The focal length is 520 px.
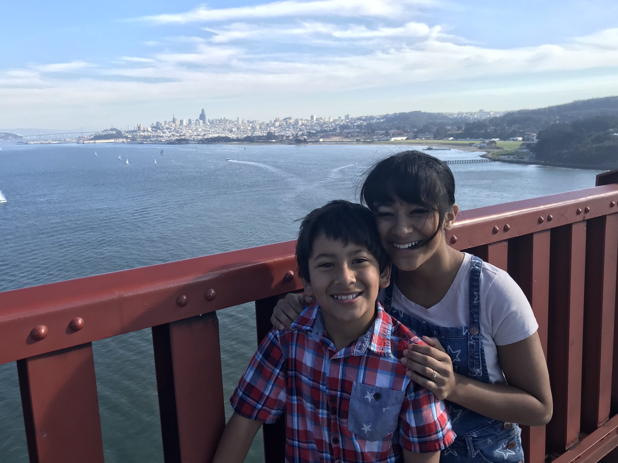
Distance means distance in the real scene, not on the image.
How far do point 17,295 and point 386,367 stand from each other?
2.35ft

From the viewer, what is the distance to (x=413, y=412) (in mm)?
1094

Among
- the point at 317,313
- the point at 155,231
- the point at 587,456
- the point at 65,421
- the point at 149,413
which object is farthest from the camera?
the point at 155,231

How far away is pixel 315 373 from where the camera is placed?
3.76 ft

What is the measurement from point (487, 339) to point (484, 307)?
78 millimetres

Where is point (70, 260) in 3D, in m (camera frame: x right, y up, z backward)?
(-10.18, -1.23, -22.29)

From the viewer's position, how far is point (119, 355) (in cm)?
1366

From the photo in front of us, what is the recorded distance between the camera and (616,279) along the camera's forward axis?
213 cm

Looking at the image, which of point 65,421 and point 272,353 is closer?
point 65,421

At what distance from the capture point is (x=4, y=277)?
2025cm

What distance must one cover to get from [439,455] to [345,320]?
1.23ft

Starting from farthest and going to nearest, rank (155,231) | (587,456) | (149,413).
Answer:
(155,231), (149,413), (587,456)

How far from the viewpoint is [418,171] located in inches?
49.5

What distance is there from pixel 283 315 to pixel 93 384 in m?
0.41

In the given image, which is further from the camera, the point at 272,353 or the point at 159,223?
the point at 159,223

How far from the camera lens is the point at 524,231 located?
168 cm

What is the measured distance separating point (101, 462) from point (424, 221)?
86 centimetres

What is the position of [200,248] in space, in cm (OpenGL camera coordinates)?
(-469, -74, -2263)

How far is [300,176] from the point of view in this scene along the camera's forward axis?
159ft

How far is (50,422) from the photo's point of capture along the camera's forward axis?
0.93 metres

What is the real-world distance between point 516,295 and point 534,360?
6.1 inches

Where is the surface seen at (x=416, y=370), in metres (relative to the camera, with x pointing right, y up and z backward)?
(0.22, -0.28, -1.08)

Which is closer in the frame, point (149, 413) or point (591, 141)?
point (149, 413)
